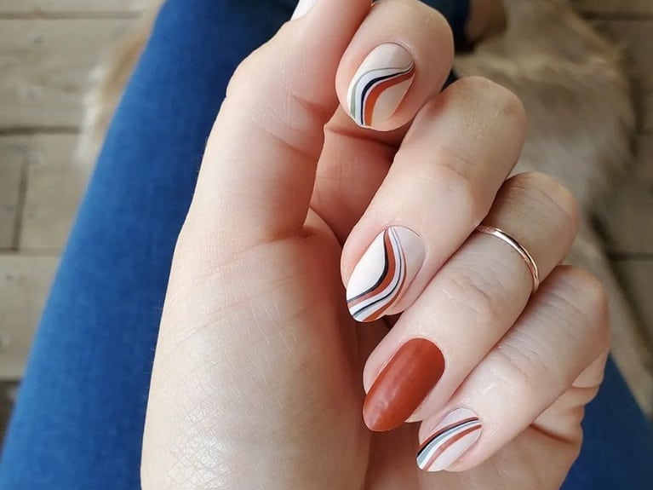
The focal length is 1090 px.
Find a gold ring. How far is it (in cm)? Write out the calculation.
Position in the image: (518, 250)
Edges: (485, 224), (539, 287)
Size in pixels = √((539 - 485)² + (287 - 224)²) = 83 px
Real size ≈ 1.3 cm
Depth = focal length × real size / size in pixels = 1090 × 1.3 / 83 = 17.1 cm
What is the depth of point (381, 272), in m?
0.16
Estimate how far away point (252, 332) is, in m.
0.17
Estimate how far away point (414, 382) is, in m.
0.17
